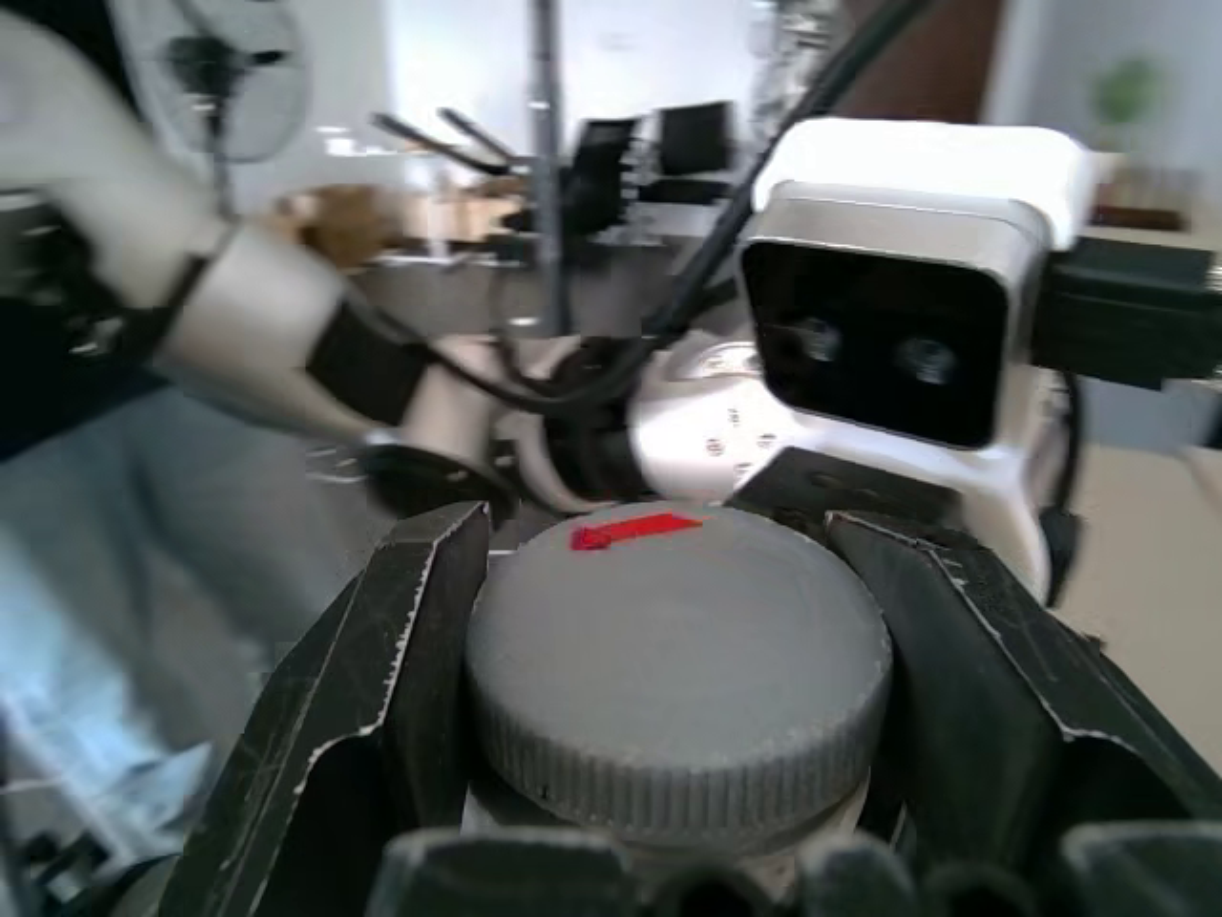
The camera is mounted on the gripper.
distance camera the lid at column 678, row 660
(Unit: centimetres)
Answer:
7.7
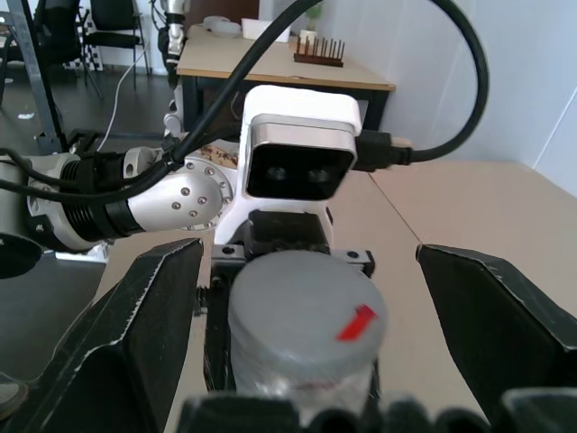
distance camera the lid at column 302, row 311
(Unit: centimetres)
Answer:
9.2
